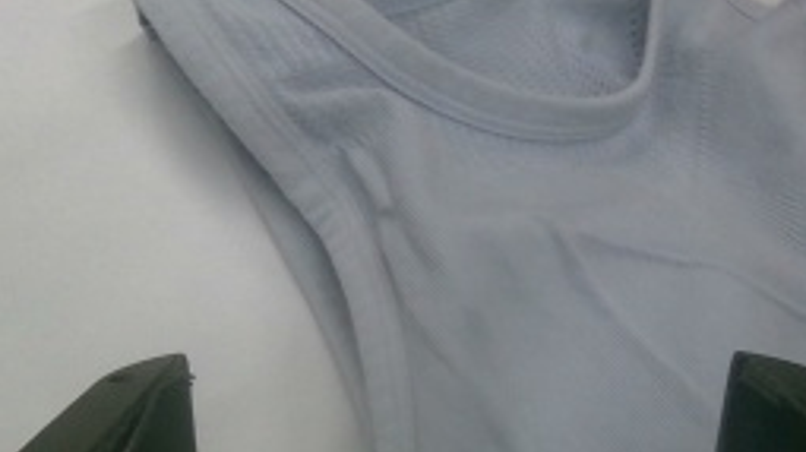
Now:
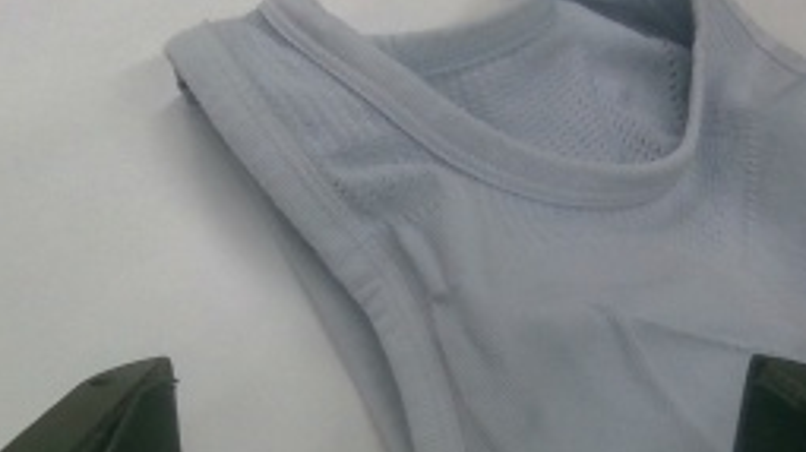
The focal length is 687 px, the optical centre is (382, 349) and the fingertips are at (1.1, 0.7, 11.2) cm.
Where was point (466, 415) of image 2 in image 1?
[407, 317]
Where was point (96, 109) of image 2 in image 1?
[59, 44]
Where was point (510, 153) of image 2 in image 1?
[461, 83]
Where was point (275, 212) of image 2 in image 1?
[229, 135]
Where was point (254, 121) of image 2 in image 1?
[208, 46]
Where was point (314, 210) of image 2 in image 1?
[266, 132]
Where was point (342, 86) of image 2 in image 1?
[295, 14]
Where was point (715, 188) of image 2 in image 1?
[669, 125]
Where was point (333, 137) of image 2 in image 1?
[285, 62]
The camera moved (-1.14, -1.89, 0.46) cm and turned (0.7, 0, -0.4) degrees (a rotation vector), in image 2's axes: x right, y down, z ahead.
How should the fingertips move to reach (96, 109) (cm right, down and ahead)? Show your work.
Same point in image 1: (59, 44)
Lens distortion: small
Without the rotation = (59, 44) rotated by (-0.7, 0, 0.4) degrees = (63, 52)
Parallax in y = 52 - 109 = -57 px
Pixels from centre = 52 - 349 = -297 px
Depth = (focal length * move down - pixels from centre * move ahead) / parallax = (687 * (-1.89) - (-297) * 0.46) / (-57) = (-1298.43 - (-136.62)) / (-57) = -1161.81 / (-57) = 20.4 cm
Right of the camera = (x - centre x) * depth / focal length = (96 - 382) * 20.4 / 687 = -8.5 cm
Down from the camera = (y - centre y) * depth / focal length = (109 - 349) * 20.4 / 687 = -7.1 cm
From the fingertips = (right, down, depth) - fingertips = (-8.5, -7.1, 20.4) - (1.1, 0.7, 11.2) = (-9.6, -7.8, 9.2) cm
Would the fingertips close on that exact spot? no
